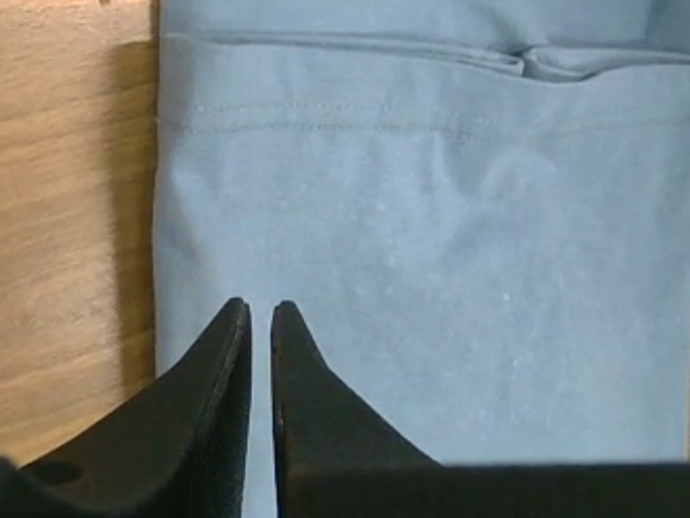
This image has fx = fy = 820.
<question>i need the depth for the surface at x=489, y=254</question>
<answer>306mm.</answer>
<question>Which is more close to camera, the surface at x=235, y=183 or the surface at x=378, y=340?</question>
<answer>The surface at x=235, y=183.</answer>
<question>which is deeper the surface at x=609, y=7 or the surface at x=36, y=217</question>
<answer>The surface at x=609, y=7.</answer>
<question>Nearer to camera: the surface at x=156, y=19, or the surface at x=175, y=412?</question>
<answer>The surface at x=175, y=412.</answer>
